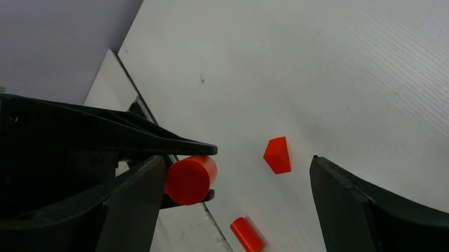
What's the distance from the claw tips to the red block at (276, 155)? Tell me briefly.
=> Distance from the fingertips to the red block at (276, 155): 23.7cm.
